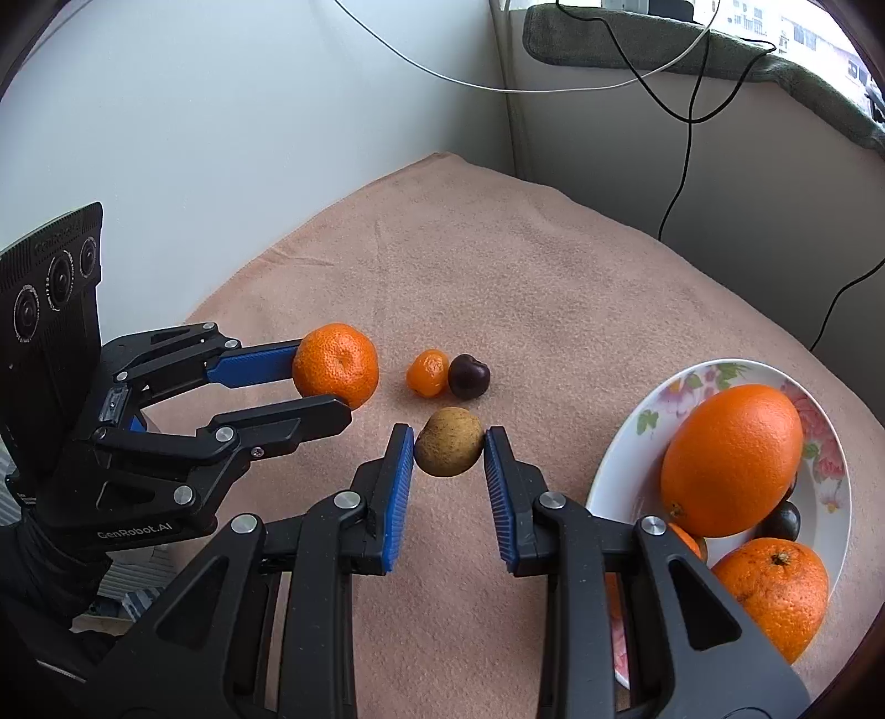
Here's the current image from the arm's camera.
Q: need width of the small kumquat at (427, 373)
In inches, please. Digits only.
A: 0.9
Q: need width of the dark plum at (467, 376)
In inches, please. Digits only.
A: 1.0
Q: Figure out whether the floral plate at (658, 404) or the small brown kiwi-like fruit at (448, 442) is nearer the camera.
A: small brown kiwi-like fruit
